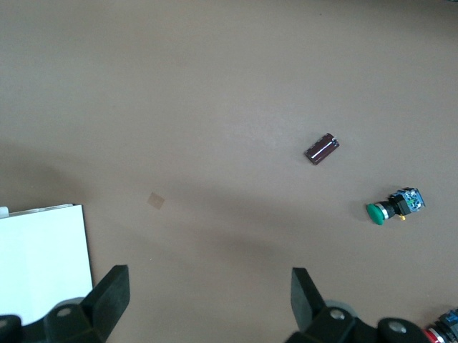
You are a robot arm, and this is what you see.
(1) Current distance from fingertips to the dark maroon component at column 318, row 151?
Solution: Estimated at 34.9 cm.
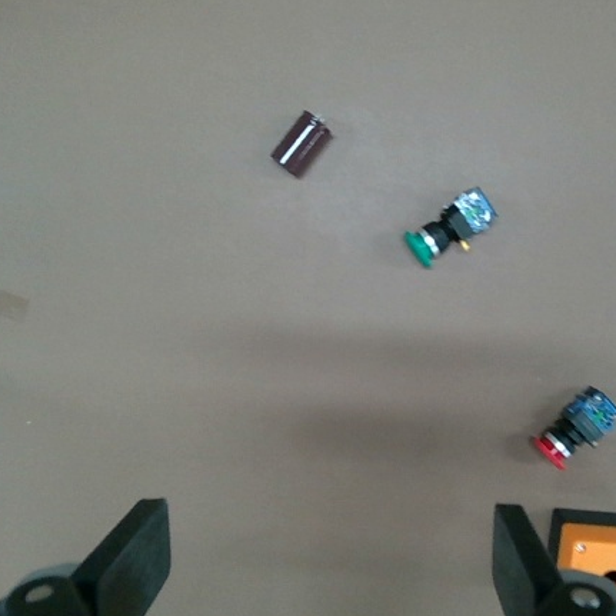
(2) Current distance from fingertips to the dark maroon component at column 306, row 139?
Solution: Estimated at 38.3 cm.
